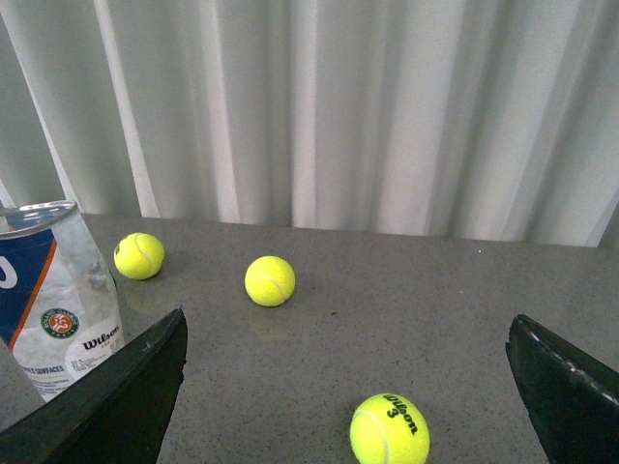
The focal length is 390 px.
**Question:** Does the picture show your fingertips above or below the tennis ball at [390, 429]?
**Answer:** In the picture, the fingertips are above the tennis ball at [390, 429].

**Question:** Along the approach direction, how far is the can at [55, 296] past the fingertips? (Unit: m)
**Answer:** Around 0.150 metres forward.

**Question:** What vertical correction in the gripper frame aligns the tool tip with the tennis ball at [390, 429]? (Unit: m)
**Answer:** It's 0.211 metres down in the gripper's frame.

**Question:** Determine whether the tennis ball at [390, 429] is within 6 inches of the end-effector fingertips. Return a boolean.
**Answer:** False

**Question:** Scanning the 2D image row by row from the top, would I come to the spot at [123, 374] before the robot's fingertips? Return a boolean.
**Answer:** False.

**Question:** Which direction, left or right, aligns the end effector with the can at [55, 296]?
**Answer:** I'm going with left.

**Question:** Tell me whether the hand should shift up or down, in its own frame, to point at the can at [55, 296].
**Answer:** The gripper should go down.

